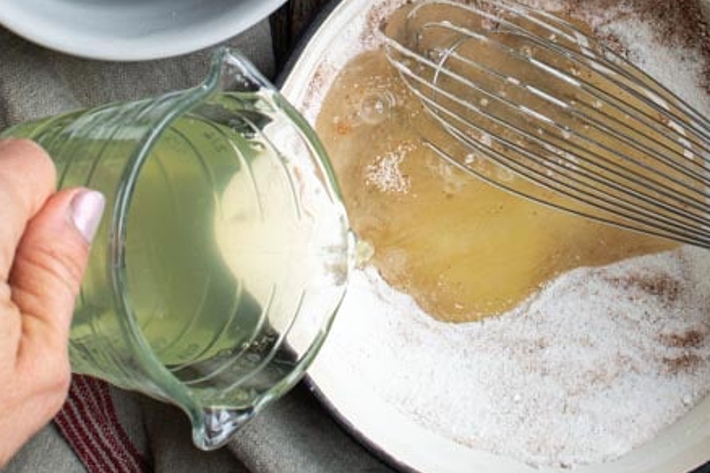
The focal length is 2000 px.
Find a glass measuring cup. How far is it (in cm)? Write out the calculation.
Location: (203, 243)
Opposite edges: (183, 91), (226, 438)
Apparent span = sqrt((226 - 183)**2 + (438 - 91)**2) = 350 px
Real span ~ 11.0 cm
Depth = focal length * real span / apparent span = 2000 * 11.0 / 350 = 62.9 cm
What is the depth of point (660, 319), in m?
0.73
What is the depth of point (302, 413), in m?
0.70
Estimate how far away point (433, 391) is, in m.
0.72
